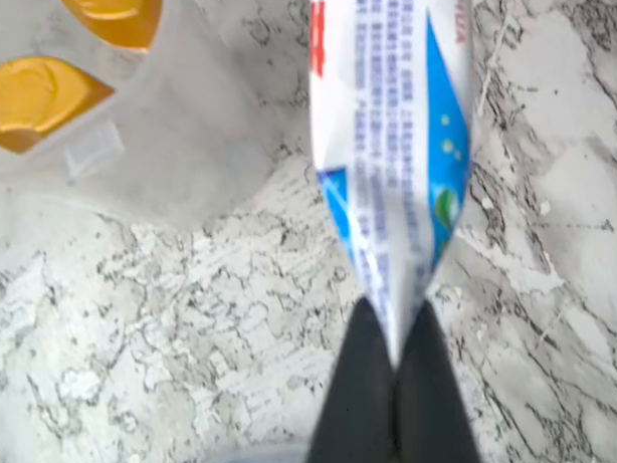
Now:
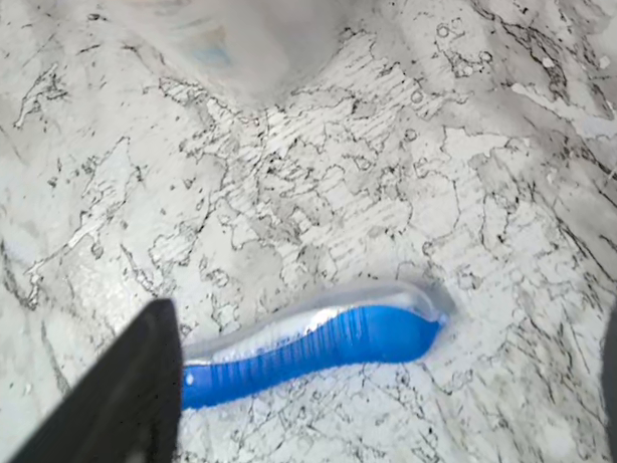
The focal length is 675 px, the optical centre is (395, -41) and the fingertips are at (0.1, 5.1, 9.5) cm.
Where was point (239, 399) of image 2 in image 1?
out of view
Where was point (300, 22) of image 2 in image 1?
[234, 138]
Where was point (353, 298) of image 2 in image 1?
out of view
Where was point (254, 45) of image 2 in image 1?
[177, 178]
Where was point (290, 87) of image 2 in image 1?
[218, 210]
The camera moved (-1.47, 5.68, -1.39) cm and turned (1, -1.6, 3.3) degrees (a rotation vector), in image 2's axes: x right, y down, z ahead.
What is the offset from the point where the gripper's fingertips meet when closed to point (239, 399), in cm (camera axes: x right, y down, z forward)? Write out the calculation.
Match in image 1: out of view, so can't triangulate
Depth by eye ≈ 25.3 cm
Right of the camera ≈ -5.9 cm
Down from the camera ≈ 15.5 cm
From the fingertips = (right, down, depth) − fingertips = (-5.9, 15.5, 25.3) − (0.1, 5.1, 9.5) = (-6.0, 10.4, 15.8) cm
Between the fingers? no
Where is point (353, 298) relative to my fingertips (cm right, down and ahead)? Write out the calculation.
Match in image 1: out of view, so can't triangulate
Depth by eye ≈ 25.5 cm
Right of the camera ≈ -1.6 cm
Down from the camera ≈ 12.0 cm
From the fingertips = (right, down, depth) − fingertips = (-1.6, 12.0, 25.5) − (0.1, 5.1, 9.5) = (-1.7, 6.9, 16.0) cm
Between the fingers? no
